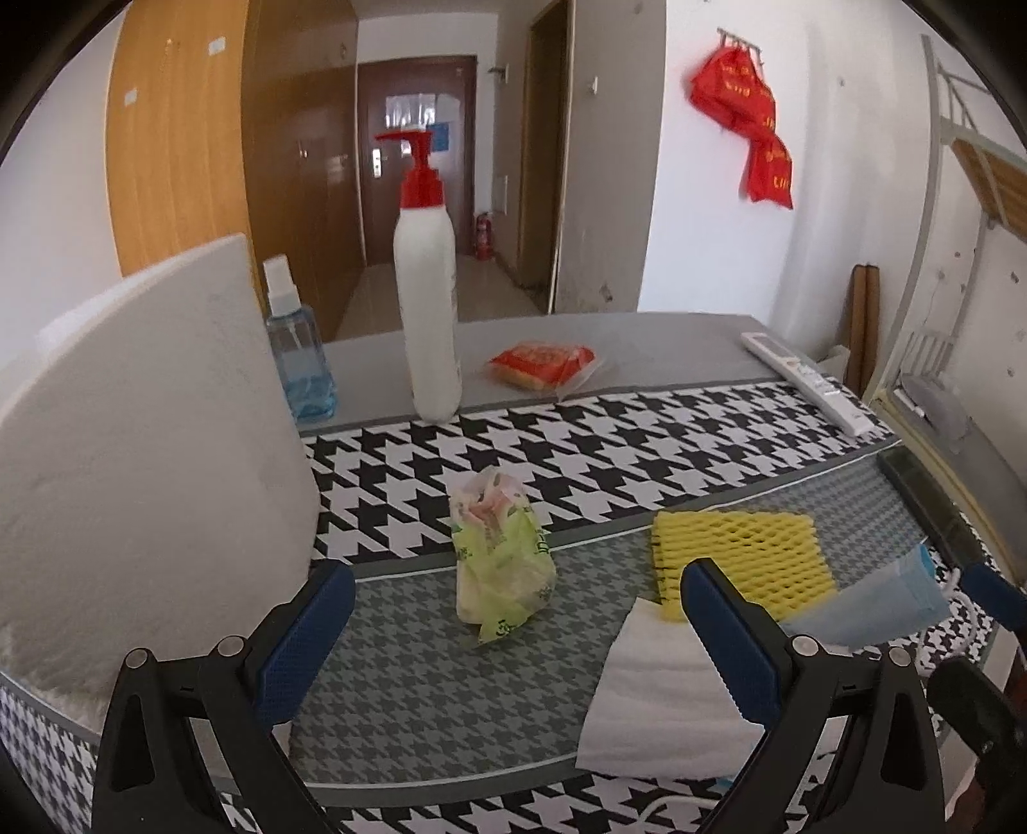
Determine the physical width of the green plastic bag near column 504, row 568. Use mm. Somewhere near 41 millimetres.
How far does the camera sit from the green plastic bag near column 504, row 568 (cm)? 15.6 centimetres, roughly.
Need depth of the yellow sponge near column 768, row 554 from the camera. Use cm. 17.9 centimetres, roughly.
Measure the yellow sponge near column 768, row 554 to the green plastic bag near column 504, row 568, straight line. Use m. My estimate is 0.145 metres.
